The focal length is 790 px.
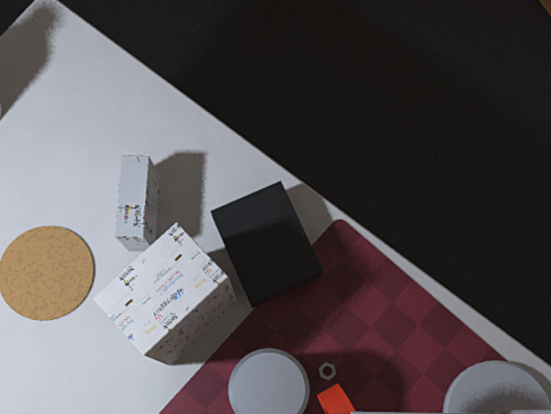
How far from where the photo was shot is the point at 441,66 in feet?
5.728

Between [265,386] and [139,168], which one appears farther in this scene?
[139,168]

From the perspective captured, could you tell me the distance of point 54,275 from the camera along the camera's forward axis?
850 millimetres

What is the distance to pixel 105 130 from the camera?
35.24 inches

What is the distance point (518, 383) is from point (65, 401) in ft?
1.537

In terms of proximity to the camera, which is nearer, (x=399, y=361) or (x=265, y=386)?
(x=265, y=386)

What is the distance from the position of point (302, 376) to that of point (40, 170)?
1.268ft

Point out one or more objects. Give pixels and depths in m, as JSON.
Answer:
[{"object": "box", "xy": [168, 296], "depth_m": 0.685}, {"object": "coaster", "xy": [45, 273], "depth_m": 0.850}, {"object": "can", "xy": [269, 389], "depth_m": 0.714}]

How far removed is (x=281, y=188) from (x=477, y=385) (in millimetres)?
285

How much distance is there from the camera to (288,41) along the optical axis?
176.2 cm

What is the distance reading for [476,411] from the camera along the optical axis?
2.631ft

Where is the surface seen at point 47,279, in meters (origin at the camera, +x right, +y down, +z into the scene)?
(-0.246, 0.078, 0.849)

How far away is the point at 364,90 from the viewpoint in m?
1.732

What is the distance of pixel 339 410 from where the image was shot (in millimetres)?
624

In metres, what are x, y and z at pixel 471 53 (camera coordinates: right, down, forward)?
(0.436, -0.341, 1.753)

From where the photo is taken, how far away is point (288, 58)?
5.748ft

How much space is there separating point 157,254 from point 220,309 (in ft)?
0.436

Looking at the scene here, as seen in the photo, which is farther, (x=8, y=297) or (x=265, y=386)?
(x=8, y=297)
